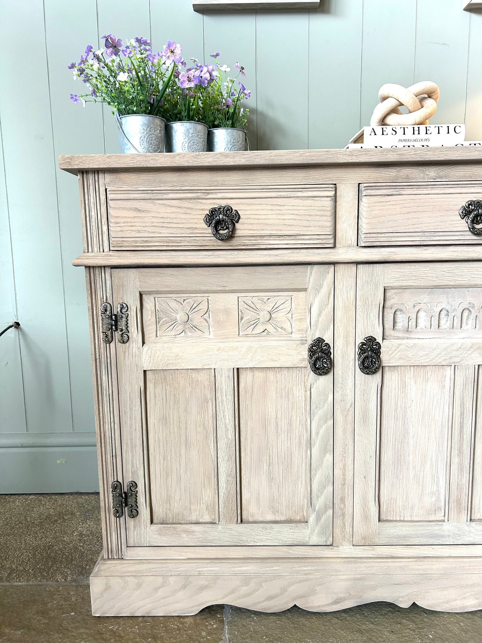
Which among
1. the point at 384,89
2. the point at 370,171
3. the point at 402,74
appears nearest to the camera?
the point at 370,171

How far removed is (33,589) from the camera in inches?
45.3

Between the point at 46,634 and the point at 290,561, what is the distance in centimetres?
60

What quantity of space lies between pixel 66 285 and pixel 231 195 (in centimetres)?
86

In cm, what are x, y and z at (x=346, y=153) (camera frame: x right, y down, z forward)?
(22, -35, 90)

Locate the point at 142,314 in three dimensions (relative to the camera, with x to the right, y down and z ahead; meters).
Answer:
(-0.23, -0.02, 0.99)

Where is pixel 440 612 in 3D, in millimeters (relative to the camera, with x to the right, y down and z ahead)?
(498, 725, 1063)

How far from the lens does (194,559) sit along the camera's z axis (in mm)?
1035

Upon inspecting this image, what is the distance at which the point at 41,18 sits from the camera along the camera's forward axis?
140cm

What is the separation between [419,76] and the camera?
1.40 metres

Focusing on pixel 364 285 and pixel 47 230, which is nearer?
pixel 364 285

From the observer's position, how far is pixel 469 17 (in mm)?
1375

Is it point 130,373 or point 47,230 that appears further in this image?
point 47,230

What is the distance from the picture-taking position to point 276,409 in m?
1.01

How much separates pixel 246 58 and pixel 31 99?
2.41 ft

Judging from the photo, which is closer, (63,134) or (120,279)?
(120,279)

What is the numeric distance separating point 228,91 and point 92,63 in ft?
1.26

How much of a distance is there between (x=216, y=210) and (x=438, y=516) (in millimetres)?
891

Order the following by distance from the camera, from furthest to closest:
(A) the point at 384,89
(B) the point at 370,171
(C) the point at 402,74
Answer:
(C) the point at 402,74 > (A) the point at 384,89 > (B) the point at 370,171

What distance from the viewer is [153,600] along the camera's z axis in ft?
3.42

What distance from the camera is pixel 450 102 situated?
1409 mm

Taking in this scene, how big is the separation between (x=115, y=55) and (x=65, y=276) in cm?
74

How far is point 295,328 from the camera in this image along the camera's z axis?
99 cm
